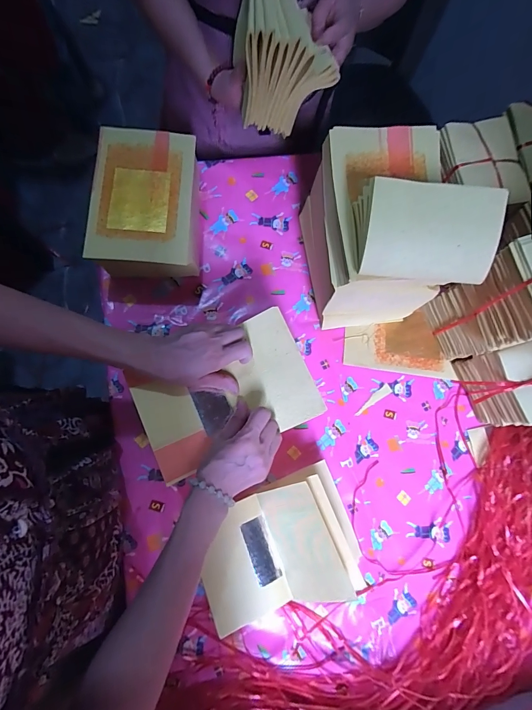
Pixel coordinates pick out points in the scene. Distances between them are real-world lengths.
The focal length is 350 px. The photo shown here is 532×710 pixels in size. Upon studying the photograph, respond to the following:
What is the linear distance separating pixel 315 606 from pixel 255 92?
768 mm

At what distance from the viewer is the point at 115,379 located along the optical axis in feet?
1.967

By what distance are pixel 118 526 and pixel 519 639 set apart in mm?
659

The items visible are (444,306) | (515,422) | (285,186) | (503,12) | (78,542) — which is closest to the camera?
(78,542)

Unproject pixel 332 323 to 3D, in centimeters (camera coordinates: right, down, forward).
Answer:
(12.1, -5.7, 62.8)

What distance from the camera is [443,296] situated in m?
0.592

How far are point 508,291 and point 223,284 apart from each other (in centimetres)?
44.3

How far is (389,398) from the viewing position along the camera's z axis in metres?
0.631

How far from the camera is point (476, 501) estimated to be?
1.969 feet

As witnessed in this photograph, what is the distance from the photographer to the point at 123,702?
0.903 ft

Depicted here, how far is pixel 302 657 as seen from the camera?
532 mm

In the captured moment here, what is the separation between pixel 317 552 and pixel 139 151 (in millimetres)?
670

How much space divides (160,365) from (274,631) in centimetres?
45.2

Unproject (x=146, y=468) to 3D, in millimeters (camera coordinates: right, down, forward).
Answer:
(-197, 187, 572)

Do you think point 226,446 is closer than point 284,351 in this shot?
Yes

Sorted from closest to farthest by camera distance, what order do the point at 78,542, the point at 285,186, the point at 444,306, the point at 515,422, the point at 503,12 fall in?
the point at 78,542 < the point at 515,422 < the point at 444,306 < the point at 285,186 < the point at 503,12

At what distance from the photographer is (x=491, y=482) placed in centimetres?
60.3

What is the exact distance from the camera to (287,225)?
0.675 meters

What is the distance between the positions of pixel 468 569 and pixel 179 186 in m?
0.786

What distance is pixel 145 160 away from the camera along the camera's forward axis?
0.564 m

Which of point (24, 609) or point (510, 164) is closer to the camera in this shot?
point (24, 609)

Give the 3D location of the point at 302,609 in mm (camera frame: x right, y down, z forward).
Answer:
(58, 402, 546)

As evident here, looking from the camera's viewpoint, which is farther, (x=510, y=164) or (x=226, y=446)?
(x=510, y=164)
